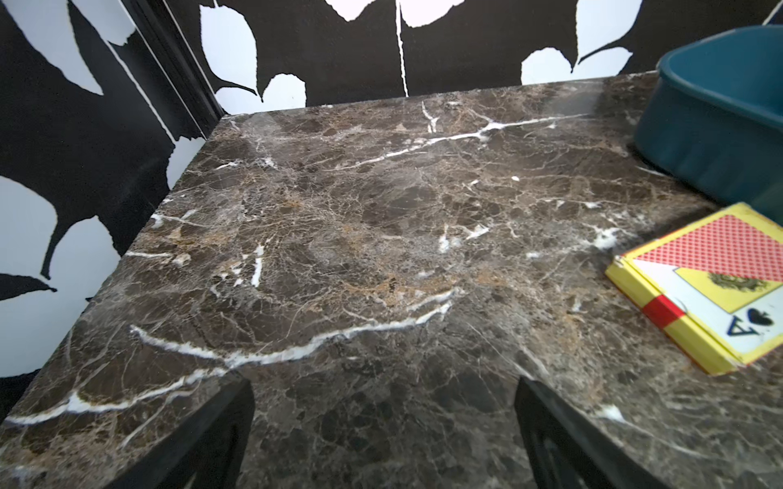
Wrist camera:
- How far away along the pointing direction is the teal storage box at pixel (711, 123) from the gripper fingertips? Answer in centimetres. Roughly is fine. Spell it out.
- Fourteen centimetres
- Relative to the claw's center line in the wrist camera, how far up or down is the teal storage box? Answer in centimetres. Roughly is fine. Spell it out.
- Up seven centimetres
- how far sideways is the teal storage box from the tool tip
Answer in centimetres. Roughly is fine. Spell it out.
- Right twenty-two centimetres
